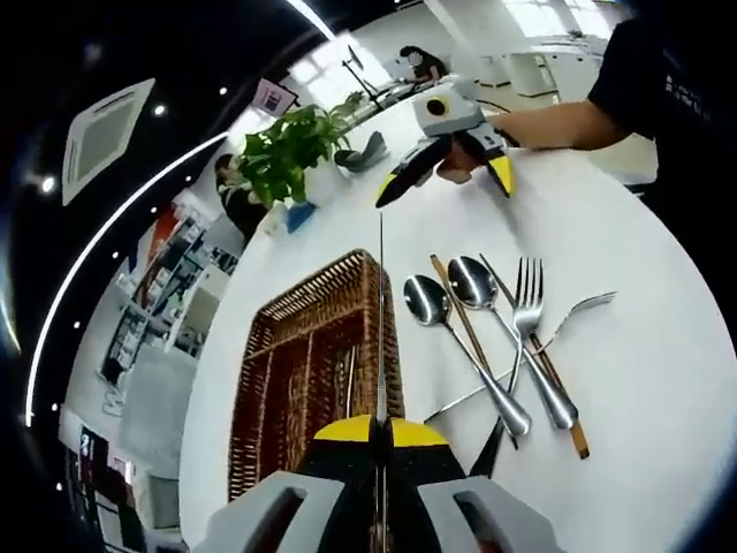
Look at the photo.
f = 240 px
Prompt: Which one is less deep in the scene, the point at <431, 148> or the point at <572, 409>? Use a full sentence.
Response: Depth-wise, of the point at <431, 148> and the point at <572, 409>, the nearer is the point at <572, 409>.

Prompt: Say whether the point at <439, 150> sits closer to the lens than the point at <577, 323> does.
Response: No.

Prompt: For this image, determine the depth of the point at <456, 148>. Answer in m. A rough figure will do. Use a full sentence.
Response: The point at <456, 148> has a depth from the camera of 0.26 m.

